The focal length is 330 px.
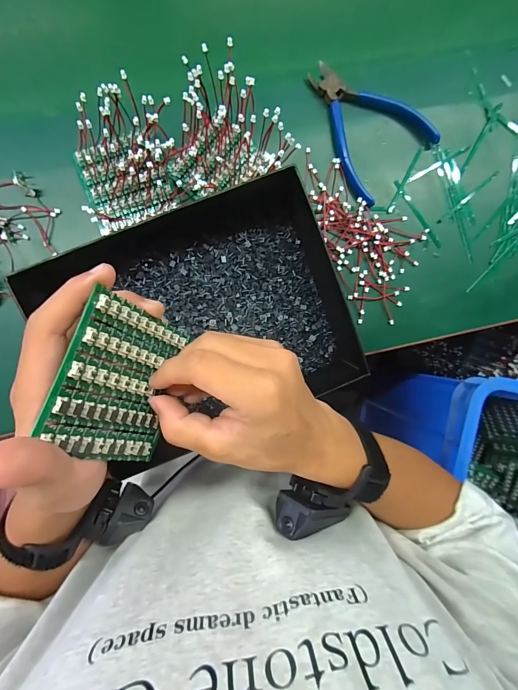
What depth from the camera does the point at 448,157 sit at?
0.361m

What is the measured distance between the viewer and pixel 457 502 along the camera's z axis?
0.912 feet

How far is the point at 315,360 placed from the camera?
33.2 centimetres

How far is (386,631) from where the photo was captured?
17.6 cm

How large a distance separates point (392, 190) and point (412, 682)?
1.294 feet

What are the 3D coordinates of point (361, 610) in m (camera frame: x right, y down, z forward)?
(0.058, 0.151, 0.186)

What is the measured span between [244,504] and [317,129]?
37.8 cm

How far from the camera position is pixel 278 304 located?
31.2 centimetres

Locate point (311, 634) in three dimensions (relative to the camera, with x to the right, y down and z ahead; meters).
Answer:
(0.028, 0.153, 0.172)

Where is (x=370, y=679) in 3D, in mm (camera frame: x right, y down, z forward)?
(53, 159, 156)

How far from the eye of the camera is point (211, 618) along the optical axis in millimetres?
183

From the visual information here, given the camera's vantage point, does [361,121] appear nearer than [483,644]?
No

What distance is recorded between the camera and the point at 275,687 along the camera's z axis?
15.5 cm

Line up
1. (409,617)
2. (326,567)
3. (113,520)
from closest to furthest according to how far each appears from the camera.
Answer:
(409,617)
(326,567)
(113,520)

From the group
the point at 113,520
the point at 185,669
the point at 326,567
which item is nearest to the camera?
the point at 185,669

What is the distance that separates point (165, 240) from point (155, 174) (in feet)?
0.254

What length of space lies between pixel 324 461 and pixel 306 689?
0.351ft

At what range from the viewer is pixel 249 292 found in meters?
0.306

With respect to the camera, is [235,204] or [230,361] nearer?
[230,361]

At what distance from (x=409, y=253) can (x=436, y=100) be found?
0.548ft

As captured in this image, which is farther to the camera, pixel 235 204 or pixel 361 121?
pixel 361 121

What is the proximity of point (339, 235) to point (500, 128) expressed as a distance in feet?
0.734

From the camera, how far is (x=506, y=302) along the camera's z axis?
379 millimetres
